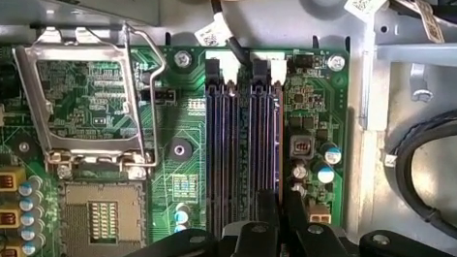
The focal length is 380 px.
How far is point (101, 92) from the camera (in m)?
0.181
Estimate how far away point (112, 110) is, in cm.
18.2
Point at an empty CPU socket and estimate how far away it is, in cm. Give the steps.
Location: (101, 225)
Edge pixels: (62, 222), (144, 222)
Apparent size = 144 − 62 = 82 px
Physical size ≈ 4.1 cm
Distance = focal length × physical size / apparent size = 380 × 4.1 / 82 = 19.0 cm
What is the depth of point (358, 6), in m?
0.158
